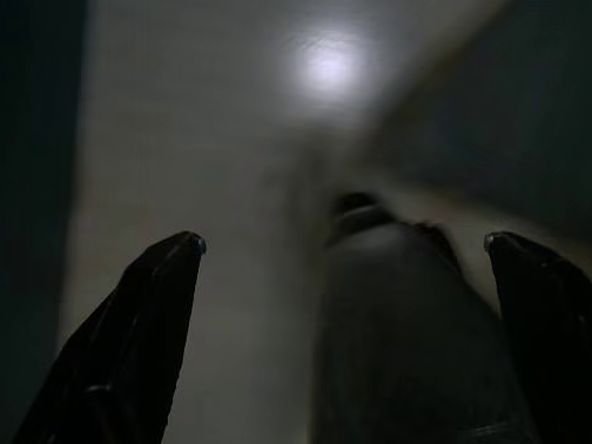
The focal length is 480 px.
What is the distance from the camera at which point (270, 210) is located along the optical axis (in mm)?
623

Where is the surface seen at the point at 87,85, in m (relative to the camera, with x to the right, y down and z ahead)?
(-0.249, -0.164, 0.571)

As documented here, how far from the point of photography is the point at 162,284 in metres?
0.088

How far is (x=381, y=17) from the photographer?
1.844 feet

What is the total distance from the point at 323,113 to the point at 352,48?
3.38 inches

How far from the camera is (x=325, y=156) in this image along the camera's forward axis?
23.83 inches

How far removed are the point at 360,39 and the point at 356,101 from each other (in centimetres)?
7.5

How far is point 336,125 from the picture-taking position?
59.9cm

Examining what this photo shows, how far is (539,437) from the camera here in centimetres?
8.5

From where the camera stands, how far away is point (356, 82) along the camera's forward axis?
58.7cm

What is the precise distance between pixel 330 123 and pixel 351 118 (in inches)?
1.08

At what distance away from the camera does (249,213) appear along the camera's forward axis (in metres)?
0.625

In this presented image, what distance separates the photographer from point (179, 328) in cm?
9.8

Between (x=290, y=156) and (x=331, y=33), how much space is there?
6.24 inches

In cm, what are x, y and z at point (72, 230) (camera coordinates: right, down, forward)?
(-28.2, 1.1, 61.1)

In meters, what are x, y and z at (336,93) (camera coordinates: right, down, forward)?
(0.051, -0.160, 0.590)
